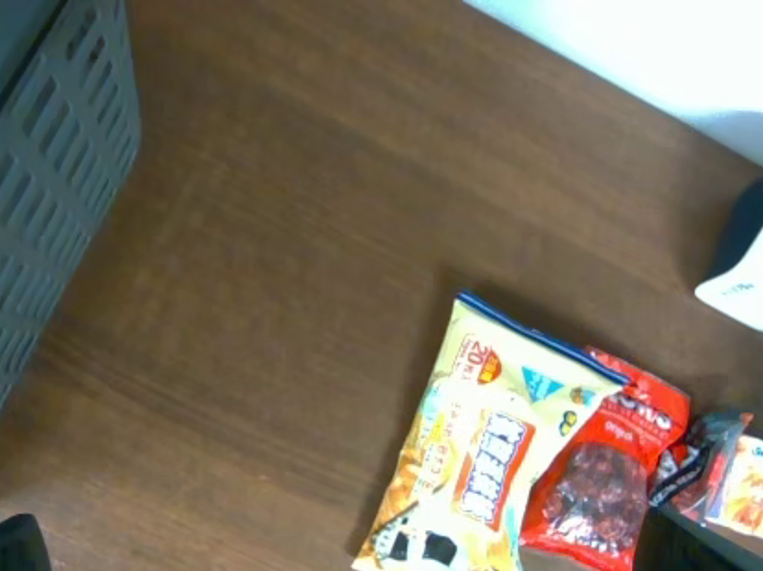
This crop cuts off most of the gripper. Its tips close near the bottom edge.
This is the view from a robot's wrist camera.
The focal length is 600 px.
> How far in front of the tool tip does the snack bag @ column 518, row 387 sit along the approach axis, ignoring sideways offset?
30.3 cm
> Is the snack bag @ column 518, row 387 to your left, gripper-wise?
no
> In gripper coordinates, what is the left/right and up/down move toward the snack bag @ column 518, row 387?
12.4 cm right, then 15.5 cm down
